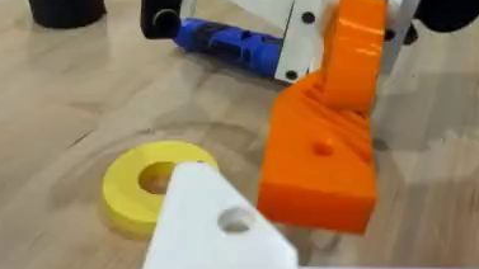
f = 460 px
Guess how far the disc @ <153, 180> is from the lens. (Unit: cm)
38.8 centimetres.
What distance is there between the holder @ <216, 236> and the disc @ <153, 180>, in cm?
26.8 centimetres.
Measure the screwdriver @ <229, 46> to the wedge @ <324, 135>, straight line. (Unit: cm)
35.8 centimetres.
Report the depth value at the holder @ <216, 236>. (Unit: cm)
12.8 centimetres.
